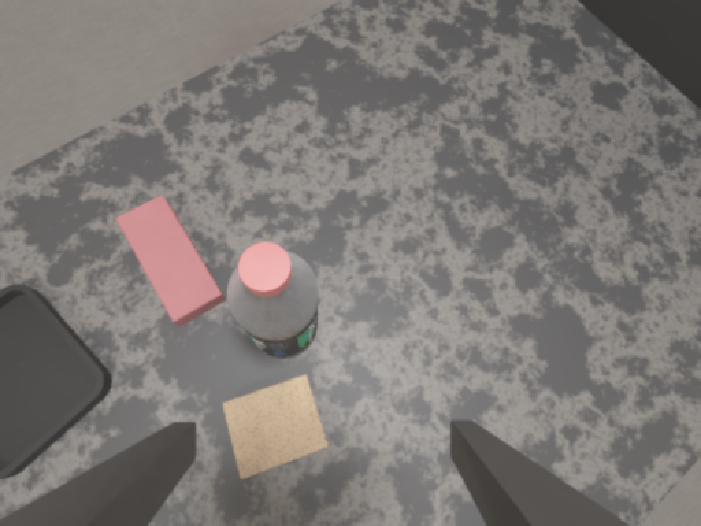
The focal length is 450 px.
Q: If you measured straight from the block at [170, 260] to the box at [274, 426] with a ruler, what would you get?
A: Around 181 mm.
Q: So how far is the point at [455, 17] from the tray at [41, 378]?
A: Around 618 mm.
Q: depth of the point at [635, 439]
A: Around 424 mm.
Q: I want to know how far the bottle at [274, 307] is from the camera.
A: Around 284 mm.
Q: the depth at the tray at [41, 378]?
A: Around 400 mm.
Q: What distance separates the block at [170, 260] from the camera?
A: Around 421 mm.
